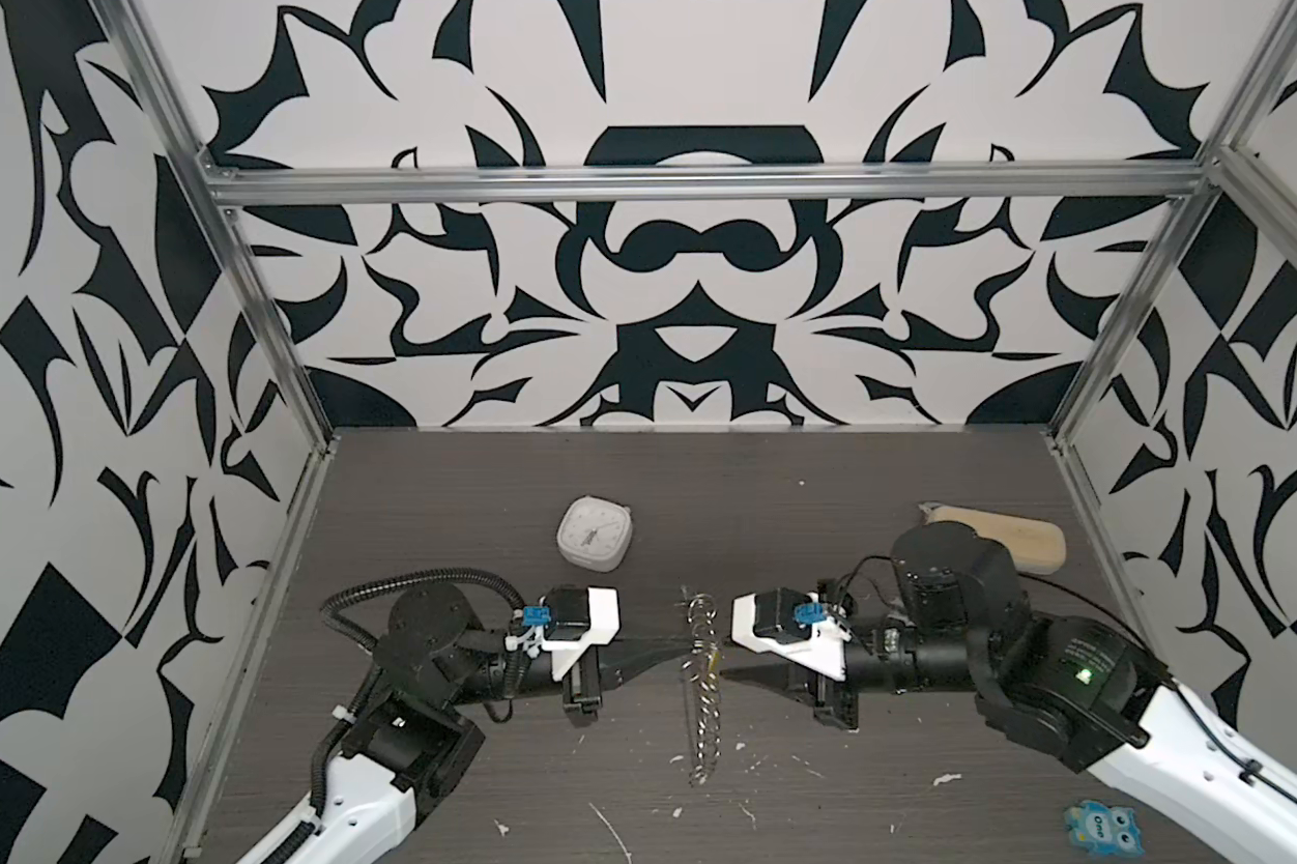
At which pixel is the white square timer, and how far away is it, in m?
(594, 533), 1.064 m
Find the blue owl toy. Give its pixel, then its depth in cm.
(1115, 833), 83.3 cm
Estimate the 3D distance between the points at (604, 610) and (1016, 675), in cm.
26.5
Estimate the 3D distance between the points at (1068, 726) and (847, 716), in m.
0.153
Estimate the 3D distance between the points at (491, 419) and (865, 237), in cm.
62.3
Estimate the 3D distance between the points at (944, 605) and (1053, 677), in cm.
7.3
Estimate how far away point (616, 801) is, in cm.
87.6
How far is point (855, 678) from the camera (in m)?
0.553
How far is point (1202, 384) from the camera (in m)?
0.963
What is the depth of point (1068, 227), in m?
1.016
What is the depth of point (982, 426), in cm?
126.2
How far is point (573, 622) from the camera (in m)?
0.522
